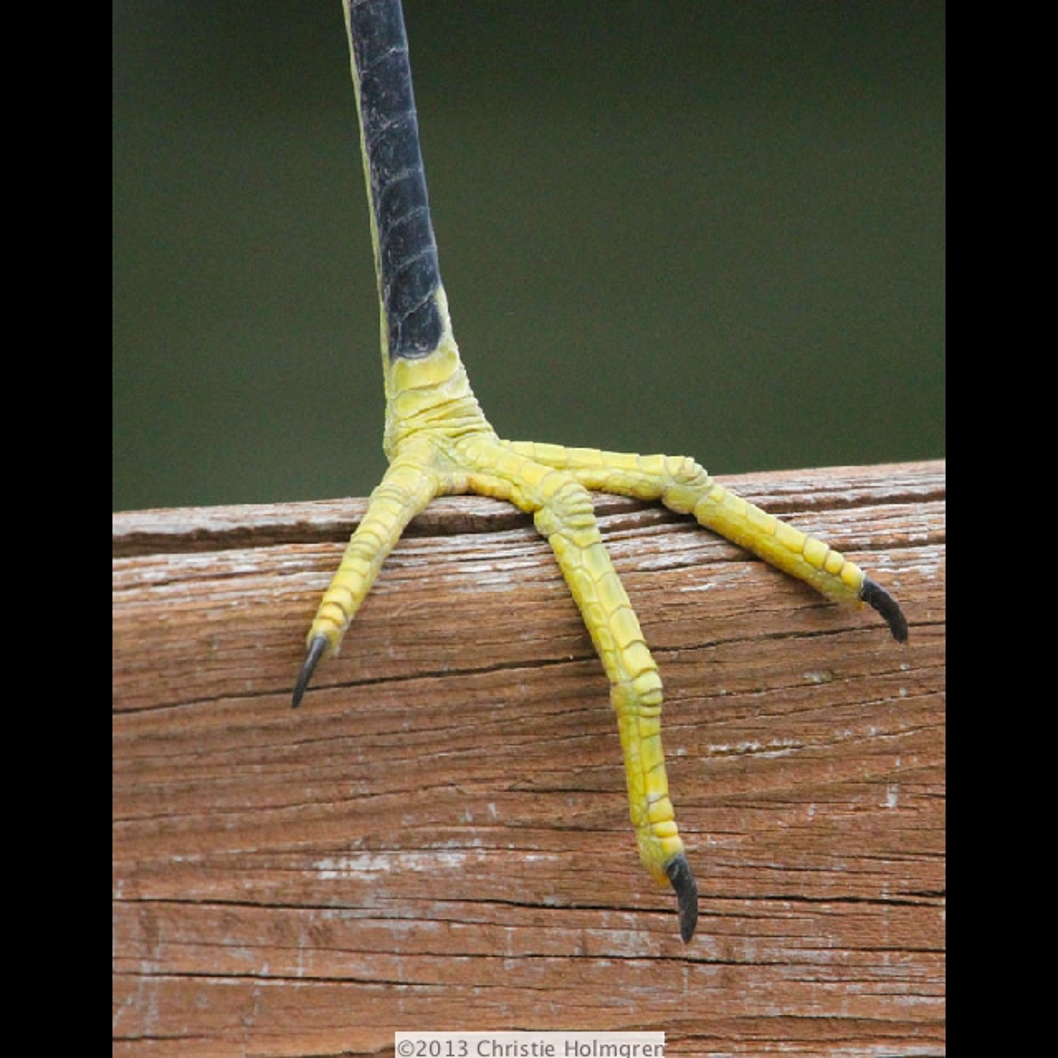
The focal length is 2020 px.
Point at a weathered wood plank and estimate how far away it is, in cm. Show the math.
Position in the image: (529, 787)
Endpoints: (119, 794), (939, 774)
Size in pixels = √((939 - 119)² + (794 - 774)²) = 820 px
True size ≈ 10.5 cm
Depth = focal length · true size / size in pixels = 2020 · 10.5 / 820 = 25.9 cm
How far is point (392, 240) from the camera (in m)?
0.30
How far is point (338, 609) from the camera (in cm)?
24.6
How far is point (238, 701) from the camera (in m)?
0.25
